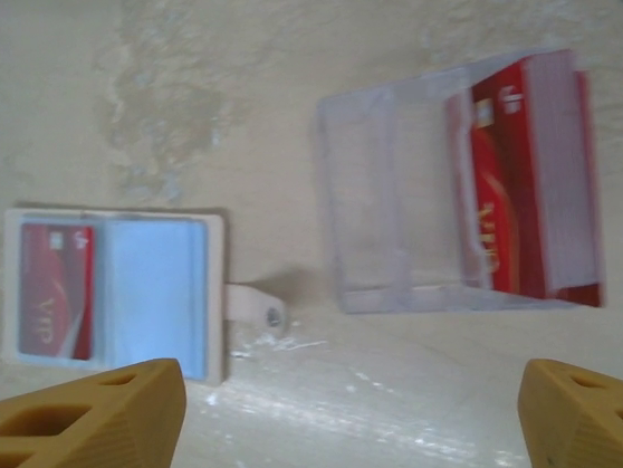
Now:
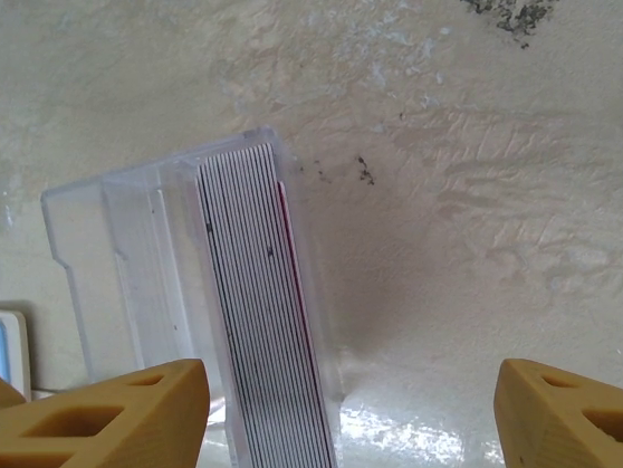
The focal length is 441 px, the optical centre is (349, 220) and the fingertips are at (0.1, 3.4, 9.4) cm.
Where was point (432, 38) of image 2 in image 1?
[593, 17]
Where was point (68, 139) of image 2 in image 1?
[281, 76]
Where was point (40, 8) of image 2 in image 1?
out of view
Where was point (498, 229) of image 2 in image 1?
out of view
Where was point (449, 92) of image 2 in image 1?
[603, 55]
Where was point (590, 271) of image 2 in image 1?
out of view
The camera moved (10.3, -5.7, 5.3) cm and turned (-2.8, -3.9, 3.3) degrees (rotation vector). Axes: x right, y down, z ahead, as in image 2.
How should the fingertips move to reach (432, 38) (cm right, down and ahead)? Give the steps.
In image 1: (593, 17)
Lens distortion: small
Without the rotation = (593, 17) rotated by (2.8, 3.9, -3.3) degrees = (627, -35)
Parallax in x = 627 - 432 = 195 px
Pixels from centre = 627 - 349 = 278 px
Depth = (focal length × move right - pixels from centre × move ahead) / parallax = (441 × 10.3 - 278 × 5.3) / 195 = (4542.3 - 1473.4) / 195 = 3068.9 / 195 = 15.7 cm
Right of the camera = (x - centre x) × depth / focal length = (432 - 349) × 15.7 / 441 = 3.0 cm
Down from the camera = (y - centre y) × depth / focal length = (38 - 220) × 15.7 / 441 = -6.5 cm
Offset = (right, down, depth) - fingertips = (3.0, -6.5, 15.7) - (0.1, 3.4, 9.4) = (2.9, -9.9, 6.3) cm
Would the fingertips close on that exact spot? no
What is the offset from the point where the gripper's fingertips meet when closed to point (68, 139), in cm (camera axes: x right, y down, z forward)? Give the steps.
In image 1: (281, 76)
Lens distortion: small
Without the rotation = (281, 76) rotated by (2.8, 3.9, -3.3) degrees = (302, 57)
Parallax in x = 302 - 68 = 234 px
Pixels from centre = 302 - 349 = -47 px
Depth = (focal length × move right - pixels from centre × move ahead) / parallax = (441 × 10.3 - (-47) × 5.3) / 234 = (4542.3 - (-249.1)) / 234 = 4791.4 / 234 = 20.5 cm
Right of the camera = (x - centre x) × depth / focal length = (68 - 349) × 20.5 / 441 = -13.1 cm
Down from the camera = (y - centre y) × depth / focal length = (139 - 220) × 20.5 / 441 = -3.8 cm
Offset = (right, down, depth) - fingertips = (-13.1, -3.8, 20.5) - (0.1, 3.4, 9.4) = (-13.2, -7.2, 11.1) cm
Would the fingertips close on that exact spot? no
